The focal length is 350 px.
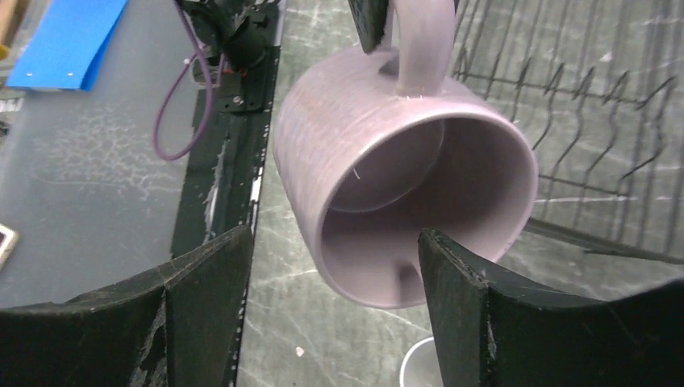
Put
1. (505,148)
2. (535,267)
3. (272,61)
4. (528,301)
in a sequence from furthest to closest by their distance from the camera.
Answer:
(272,61) > (535,267) > (505,148) > (528,301)

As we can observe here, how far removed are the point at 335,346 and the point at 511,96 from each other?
365 millimetres

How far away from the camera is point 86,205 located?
0.523 m

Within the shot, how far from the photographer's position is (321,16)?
54.2cm

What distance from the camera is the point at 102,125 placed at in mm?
571

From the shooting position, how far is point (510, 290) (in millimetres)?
77

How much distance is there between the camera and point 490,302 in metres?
0.075

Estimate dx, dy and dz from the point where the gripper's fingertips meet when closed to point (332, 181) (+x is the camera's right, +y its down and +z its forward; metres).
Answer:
(0.001, -0.022, -0.041)

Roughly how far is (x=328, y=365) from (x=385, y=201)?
260mm

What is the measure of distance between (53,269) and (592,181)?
714mm

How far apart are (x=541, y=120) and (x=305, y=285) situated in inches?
13.50

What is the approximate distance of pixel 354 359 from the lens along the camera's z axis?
376mm

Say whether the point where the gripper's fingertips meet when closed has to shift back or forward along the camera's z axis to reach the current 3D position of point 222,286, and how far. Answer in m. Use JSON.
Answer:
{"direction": "back", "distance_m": 0.033}

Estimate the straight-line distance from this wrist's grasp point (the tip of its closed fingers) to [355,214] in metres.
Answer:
0.049

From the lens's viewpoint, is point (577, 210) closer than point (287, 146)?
No

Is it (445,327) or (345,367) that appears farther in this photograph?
(345,367)

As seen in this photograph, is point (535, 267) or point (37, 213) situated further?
point (37, 213)

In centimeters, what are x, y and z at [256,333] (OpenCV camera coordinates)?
(-10.8, 16.6, 40.8)

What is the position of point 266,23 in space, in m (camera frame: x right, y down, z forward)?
(-0.130, -0.266, 0.552)

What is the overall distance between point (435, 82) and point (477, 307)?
0.228ft

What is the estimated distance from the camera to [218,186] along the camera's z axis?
1.575ft

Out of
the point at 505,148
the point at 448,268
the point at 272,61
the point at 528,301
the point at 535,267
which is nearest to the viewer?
the point at 528,301

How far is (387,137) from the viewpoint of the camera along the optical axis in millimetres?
106

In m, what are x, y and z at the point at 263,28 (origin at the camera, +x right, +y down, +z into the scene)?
(-0.134, -0.258, 0.551)

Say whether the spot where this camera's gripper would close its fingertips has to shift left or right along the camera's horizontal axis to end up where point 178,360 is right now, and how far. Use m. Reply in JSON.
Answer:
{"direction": "left", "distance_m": 0.037}

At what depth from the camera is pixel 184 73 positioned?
563 millimetres

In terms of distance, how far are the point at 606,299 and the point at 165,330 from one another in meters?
0.405
